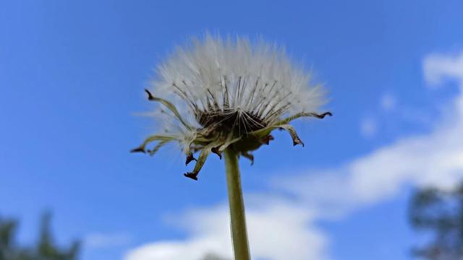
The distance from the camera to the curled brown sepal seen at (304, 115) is 16.8 centimeters.
